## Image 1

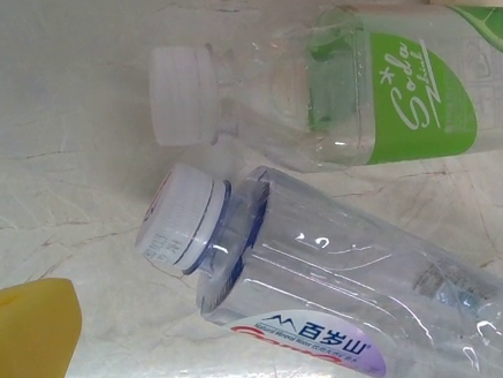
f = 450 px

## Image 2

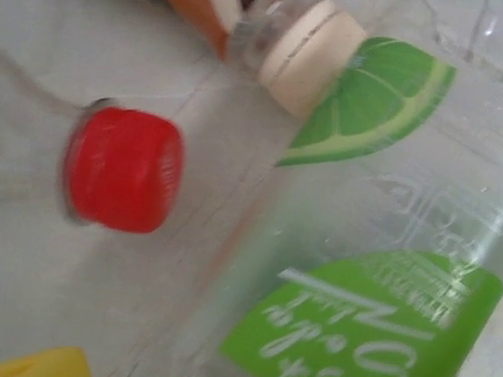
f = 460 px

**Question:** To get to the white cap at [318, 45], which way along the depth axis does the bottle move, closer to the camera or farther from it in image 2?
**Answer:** Farther.

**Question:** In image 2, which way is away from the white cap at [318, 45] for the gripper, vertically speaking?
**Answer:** Down.

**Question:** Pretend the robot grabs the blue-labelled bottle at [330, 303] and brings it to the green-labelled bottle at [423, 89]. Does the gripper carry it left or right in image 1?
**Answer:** Right.

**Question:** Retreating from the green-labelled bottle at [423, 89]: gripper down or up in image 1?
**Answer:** Down.

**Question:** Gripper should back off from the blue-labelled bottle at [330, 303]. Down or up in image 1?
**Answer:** Up.

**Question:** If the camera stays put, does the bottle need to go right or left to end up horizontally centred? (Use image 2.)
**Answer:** Left.

